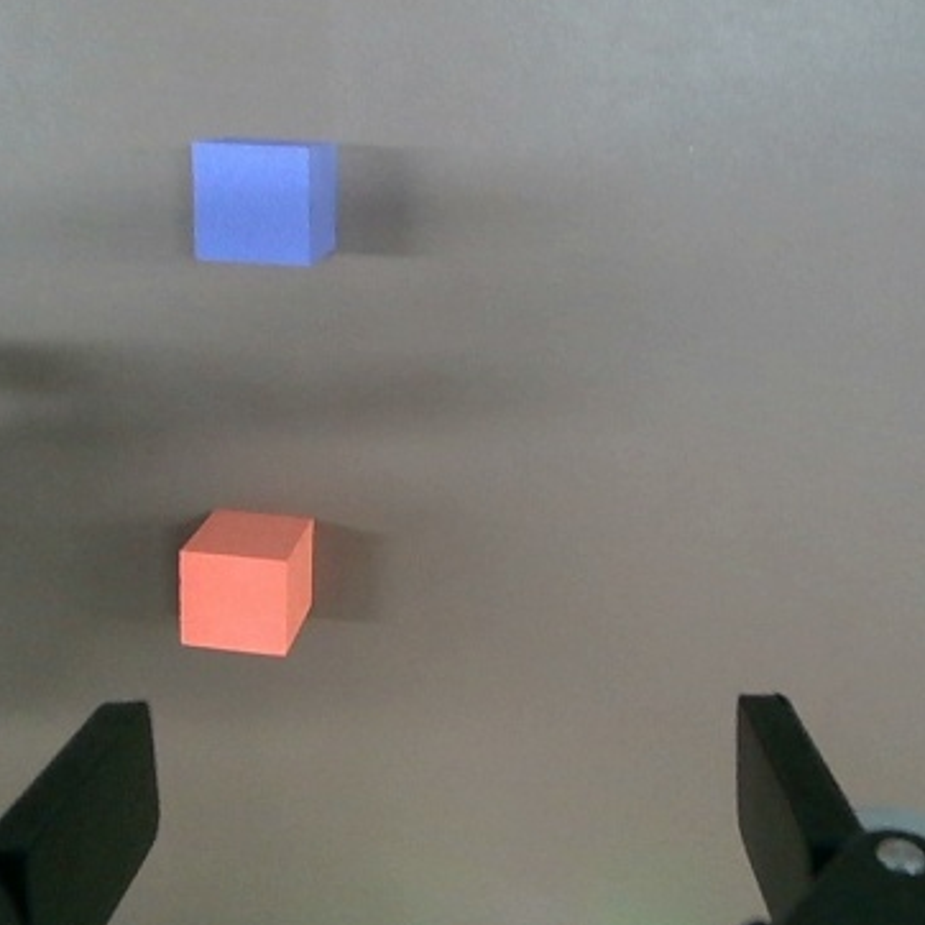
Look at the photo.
My fingers vs the orange block at (249, 586): how far apart, left to right, in millimeters? Answer in JSON. Use signs: + is right. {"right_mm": -133}
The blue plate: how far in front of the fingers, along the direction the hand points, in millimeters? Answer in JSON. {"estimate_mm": null}
